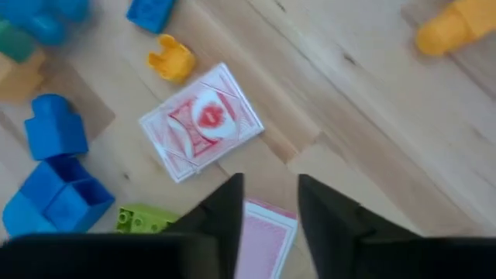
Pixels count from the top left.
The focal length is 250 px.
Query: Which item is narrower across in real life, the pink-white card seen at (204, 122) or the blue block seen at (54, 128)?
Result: The blue block
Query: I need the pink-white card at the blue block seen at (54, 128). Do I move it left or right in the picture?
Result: Left
